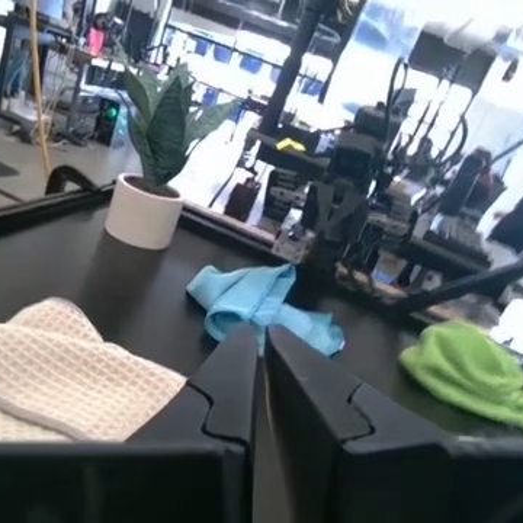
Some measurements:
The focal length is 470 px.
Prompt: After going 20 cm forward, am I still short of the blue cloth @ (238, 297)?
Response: yep

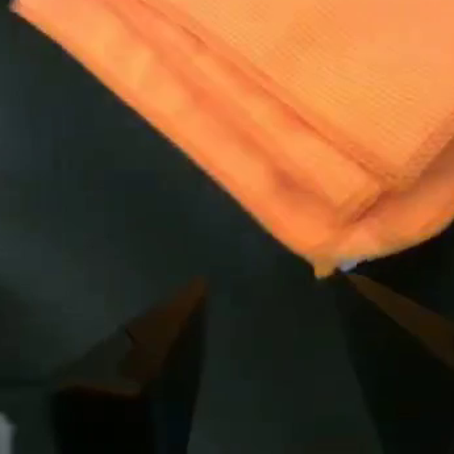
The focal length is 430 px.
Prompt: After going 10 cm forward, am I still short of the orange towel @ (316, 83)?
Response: nope

